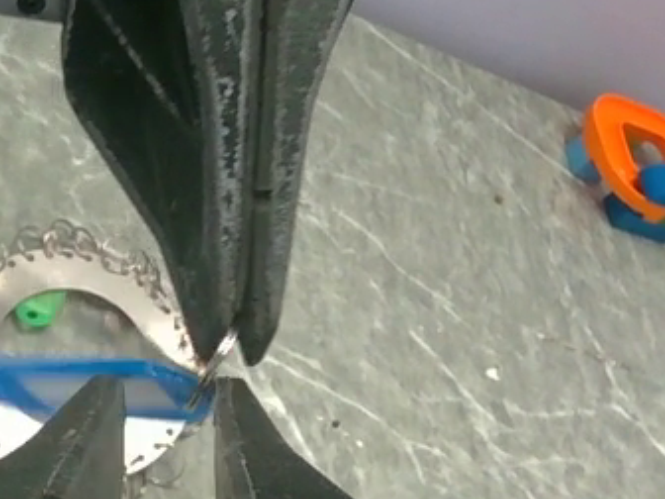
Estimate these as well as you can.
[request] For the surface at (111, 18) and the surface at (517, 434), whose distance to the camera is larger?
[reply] The surface at (517, 434)
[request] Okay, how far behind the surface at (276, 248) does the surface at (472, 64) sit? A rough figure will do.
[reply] About 69 centimeters
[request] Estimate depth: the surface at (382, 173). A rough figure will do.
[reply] About 68 centimeters
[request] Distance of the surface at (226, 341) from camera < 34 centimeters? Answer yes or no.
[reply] Yes
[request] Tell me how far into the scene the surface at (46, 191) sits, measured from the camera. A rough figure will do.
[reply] About 51 centimeters
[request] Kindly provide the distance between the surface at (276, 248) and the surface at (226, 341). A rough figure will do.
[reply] About 2 centimeters
